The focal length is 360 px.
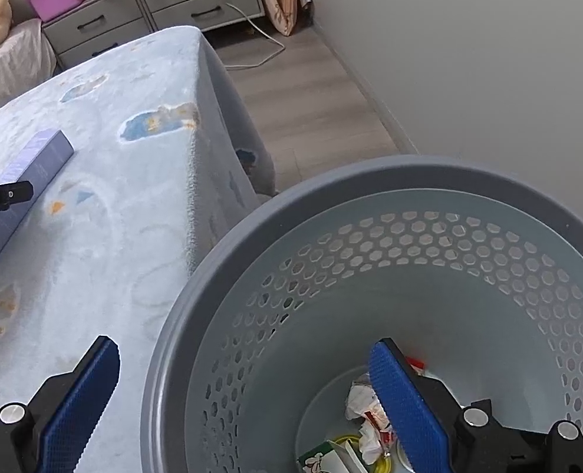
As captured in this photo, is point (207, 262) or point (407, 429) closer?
point (407, 429)

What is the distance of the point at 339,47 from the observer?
1.149m

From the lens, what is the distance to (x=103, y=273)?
208mm

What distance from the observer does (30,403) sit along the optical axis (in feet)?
0.209

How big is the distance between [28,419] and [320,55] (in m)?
1.417

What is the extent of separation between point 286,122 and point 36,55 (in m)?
1.059

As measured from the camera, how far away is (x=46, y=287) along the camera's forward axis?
209 mm

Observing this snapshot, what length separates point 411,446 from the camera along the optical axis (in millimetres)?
79

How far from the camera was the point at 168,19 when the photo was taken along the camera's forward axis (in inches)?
49.29

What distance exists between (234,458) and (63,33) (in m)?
1.659

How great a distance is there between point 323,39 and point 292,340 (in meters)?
1.399

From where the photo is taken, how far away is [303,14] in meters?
1.413

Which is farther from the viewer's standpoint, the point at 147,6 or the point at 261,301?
the point at 147,6

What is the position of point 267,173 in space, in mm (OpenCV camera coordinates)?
(-46, -127, 724)

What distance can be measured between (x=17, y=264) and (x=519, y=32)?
1.841 feet

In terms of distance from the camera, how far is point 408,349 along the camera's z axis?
1.070ft

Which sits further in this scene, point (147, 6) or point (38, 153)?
point (147, 6)

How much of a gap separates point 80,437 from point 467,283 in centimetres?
25.7

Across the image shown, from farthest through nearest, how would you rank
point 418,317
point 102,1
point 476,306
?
point 102,1 > point 418,317 > point 476,306

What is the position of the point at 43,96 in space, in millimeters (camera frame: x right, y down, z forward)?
(-397, -237, 460)

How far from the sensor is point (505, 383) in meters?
0.246

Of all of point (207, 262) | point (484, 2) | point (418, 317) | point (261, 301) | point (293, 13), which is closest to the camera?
point (207, 262)

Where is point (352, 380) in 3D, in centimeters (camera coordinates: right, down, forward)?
(6.9, 15.5, 37.1)
